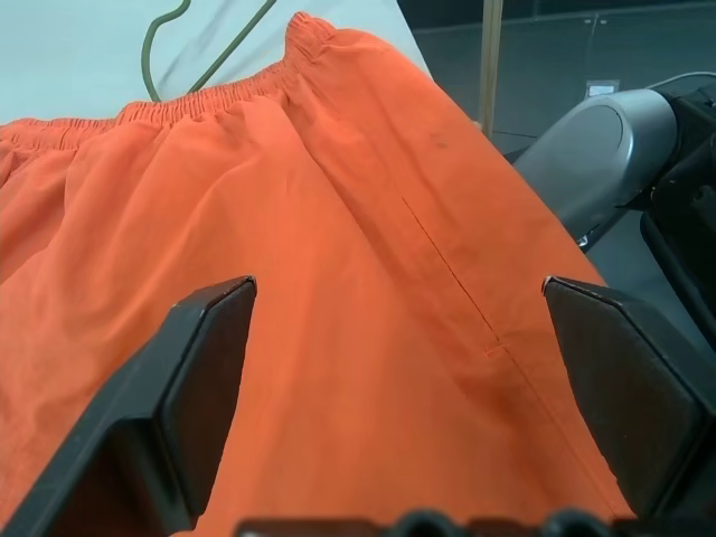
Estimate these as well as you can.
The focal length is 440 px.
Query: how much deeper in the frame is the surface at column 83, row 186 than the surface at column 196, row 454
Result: 13.8cm
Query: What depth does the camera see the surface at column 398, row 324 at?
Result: 17.5cm
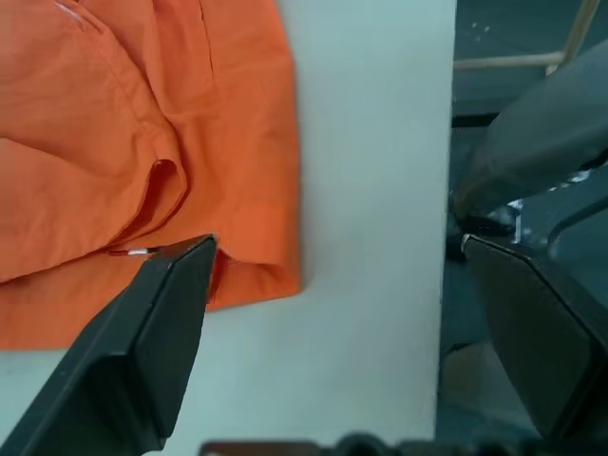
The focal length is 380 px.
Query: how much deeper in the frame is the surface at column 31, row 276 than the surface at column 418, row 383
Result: 8.3cm
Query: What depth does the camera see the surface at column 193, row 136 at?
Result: 23.0cm
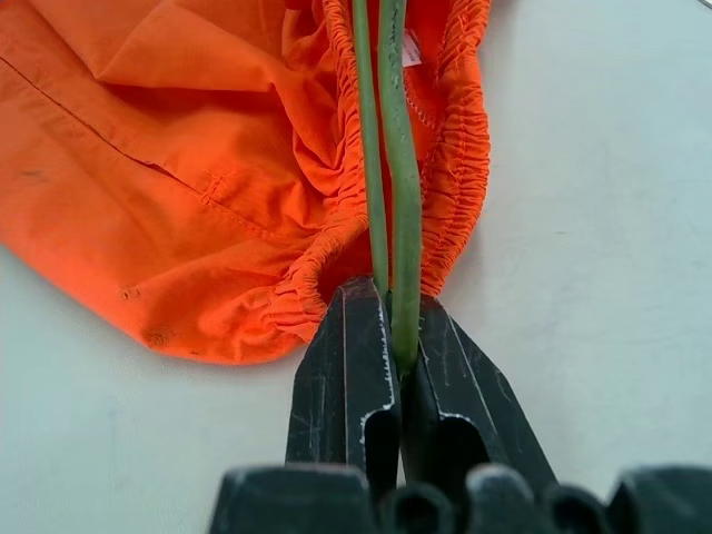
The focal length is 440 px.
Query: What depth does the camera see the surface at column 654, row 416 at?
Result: 12.5cm
